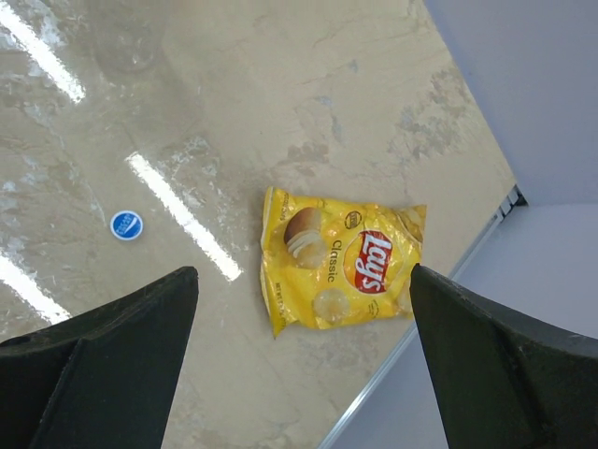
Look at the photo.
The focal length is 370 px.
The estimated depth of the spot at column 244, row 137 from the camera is 0.424 m.
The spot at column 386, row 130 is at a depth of 0.519 m.
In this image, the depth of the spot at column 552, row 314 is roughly 0.477 m.
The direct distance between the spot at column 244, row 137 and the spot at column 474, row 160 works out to 0.393 m.
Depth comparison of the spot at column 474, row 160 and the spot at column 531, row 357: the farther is the spot at column 474, row 160.
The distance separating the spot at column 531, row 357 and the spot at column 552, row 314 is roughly 0.504 m.
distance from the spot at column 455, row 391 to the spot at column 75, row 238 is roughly 0.361 m
